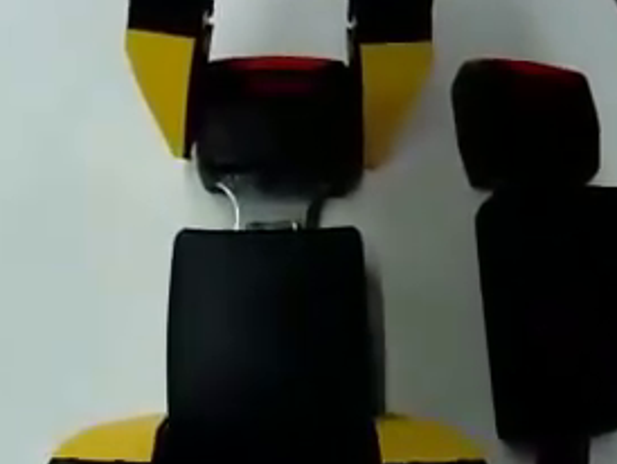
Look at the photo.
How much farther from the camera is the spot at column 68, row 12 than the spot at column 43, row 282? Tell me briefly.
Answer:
Around 2.1 inches, I think.
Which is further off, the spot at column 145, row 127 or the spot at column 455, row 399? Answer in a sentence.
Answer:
The spot at column 145, row 127 is deeper.
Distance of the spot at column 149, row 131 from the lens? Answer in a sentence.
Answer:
It's about 6.8 inches away.
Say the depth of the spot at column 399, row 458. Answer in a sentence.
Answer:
That's 3.4 inches.
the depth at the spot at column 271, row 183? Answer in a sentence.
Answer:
I'd say 5.9 inches.
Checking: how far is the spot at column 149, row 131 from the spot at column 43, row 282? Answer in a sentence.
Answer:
They're about 2.7 inches apart.
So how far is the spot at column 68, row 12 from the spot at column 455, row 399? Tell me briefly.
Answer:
Around 9.5 inches.
